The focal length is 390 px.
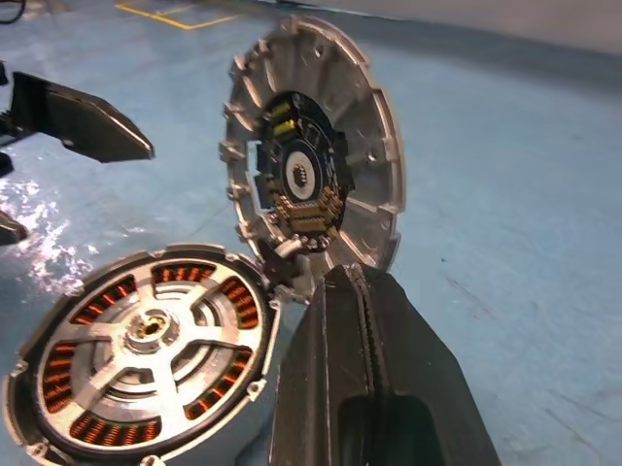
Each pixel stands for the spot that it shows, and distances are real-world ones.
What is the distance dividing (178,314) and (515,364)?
139 millimetres

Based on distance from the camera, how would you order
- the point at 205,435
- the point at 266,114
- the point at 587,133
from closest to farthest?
1. the point at 205,435
2. the point at 266,114
3. the point at 587,133

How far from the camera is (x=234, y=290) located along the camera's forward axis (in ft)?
0.518

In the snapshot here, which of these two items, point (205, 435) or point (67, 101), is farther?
point (67, 101)

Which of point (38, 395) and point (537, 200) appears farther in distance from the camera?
point (537, 200)

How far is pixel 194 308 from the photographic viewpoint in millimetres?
149

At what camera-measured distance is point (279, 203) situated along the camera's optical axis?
0.463 ft

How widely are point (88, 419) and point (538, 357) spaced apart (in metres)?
0.172

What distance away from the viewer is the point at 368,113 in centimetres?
9.6

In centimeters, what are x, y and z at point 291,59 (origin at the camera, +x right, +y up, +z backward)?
(-0.5, 5.2, -11.4)

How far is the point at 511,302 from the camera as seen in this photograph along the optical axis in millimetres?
182

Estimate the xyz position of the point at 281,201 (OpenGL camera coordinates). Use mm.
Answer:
(-9, 12, -140)

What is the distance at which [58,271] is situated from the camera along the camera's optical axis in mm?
213

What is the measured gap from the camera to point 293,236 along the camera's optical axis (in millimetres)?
138

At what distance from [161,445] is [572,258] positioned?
20.8cm

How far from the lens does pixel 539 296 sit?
183mm

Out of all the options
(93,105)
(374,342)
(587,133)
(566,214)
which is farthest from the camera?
(587,133)

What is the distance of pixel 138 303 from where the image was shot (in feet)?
0.497

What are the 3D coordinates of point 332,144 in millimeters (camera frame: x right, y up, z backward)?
(8, 26, -111)

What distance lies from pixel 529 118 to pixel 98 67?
20.58 inches

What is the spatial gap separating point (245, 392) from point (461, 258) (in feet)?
0.447

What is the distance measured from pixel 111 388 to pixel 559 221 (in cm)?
24.0

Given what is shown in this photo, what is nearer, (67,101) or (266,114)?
(266,114)
